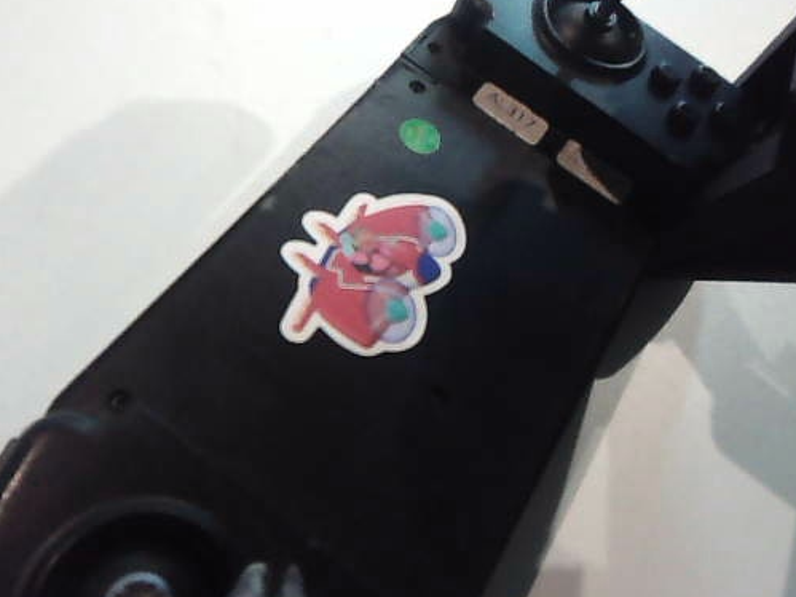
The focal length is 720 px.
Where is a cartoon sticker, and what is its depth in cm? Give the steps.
Pixel: (380, 256)
Opposite edges: (297, 274), (450, 274)
Apparent size = 450 - 297 = 153 px
True size ≈ 3.3 cm
Distance = focal length * true size / apparent size = 720 * 3.3 / 153 = 15.5 cm
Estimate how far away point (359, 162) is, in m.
0.163
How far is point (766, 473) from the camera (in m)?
0.202
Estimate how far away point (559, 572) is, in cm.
17.0
